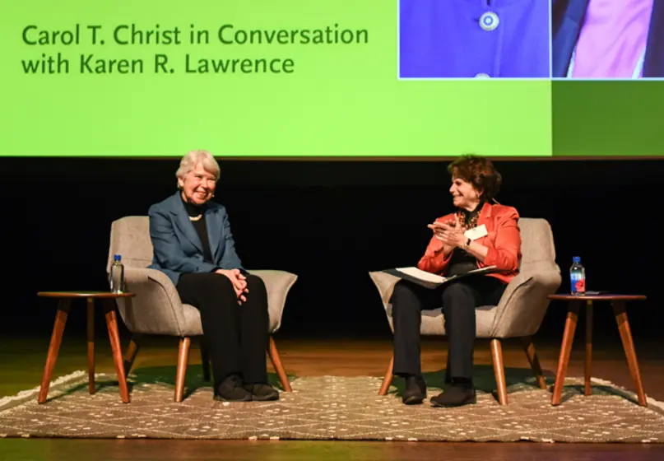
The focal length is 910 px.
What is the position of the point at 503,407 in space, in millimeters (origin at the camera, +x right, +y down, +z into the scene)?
(637, 660, 3398)

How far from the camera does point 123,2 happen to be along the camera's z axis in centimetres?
488

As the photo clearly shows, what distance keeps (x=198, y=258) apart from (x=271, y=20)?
1623 mm

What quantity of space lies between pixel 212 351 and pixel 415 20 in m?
2.23

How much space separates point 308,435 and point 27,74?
2.96 meters

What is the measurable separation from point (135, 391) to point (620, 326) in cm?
200

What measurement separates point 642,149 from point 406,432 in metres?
2.61

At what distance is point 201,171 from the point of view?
3824 mm

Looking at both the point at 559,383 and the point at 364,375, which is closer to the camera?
the point at 559,383

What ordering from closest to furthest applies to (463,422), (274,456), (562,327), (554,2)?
(274,456) < (463,422) < (554,2) < (562,327)

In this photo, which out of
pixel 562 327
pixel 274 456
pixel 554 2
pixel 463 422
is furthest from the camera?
pixel 562 327

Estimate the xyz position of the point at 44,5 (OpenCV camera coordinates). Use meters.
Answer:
(-1.54, -1.21, 4.90)

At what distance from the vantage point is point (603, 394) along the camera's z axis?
3.77 meters

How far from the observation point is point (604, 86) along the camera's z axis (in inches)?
191

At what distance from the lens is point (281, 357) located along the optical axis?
5113mm

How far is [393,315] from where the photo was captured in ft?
11.8

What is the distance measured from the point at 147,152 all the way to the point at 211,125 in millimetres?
370

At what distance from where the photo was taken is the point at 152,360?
5004 millimetres

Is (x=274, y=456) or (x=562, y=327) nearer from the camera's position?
(x=274, y=456)

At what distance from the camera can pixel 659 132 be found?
15.9 feet

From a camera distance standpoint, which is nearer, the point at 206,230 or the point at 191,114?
the point at 206,230

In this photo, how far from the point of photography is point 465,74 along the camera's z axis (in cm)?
486

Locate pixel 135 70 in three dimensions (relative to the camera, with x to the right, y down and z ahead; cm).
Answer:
(-105, -86, 489)
